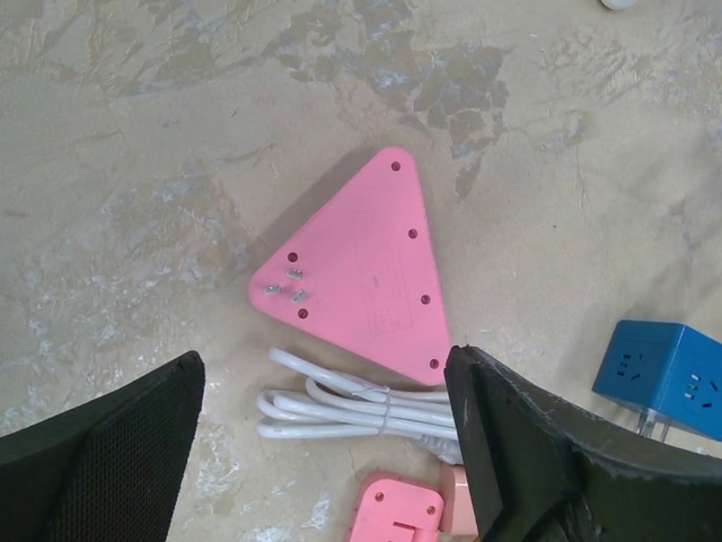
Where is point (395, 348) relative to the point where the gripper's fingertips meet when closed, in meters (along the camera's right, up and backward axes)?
(0.029, -0.022, -0.148)

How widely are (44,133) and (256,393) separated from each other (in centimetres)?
20.8

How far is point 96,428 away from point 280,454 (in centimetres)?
24.3

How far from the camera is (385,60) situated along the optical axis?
0.34m

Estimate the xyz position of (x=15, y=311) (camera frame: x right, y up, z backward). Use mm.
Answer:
(-208, -24, -287)

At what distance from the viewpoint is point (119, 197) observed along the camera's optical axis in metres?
0.30

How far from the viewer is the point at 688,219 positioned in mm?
381

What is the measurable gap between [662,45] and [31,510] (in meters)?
0.48

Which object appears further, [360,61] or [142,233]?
[360,61]

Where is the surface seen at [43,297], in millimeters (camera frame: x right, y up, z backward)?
(-193, -16, -291)

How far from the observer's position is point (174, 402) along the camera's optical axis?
12.1 cm

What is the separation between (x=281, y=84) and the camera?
326 mm

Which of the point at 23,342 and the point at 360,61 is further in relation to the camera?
the point at 360,61

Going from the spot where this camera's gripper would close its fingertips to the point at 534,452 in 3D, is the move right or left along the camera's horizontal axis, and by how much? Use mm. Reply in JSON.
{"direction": "right", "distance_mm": 42}

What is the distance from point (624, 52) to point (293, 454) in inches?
15.30

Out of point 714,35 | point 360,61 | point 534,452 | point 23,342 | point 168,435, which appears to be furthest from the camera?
point 714,35

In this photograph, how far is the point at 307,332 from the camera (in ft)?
0.95

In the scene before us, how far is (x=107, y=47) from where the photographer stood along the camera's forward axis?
1.005 ft

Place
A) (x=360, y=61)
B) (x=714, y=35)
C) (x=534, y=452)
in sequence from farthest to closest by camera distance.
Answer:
1. (x=714, y=35)
2. (x=360, y=61)
3. (x=534, y=452)

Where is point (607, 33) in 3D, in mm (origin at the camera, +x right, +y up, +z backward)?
(192, 185, -377)

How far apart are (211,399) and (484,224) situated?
220mm

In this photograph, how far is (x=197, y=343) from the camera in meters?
0.31

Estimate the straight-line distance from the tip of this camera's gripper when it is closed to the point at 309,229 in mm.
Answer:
155

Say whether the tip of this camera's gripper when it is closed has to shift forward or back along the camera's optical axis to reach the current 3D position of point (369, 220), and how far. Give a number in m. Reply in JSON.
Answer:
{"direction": "forward", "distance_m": 0.152}

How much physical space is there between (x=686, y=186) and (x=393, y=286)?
10.37 inches

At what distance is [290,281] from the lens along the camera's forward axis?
28.8 cm

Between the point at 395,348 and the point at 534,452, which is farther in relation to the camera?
the point at 395,348
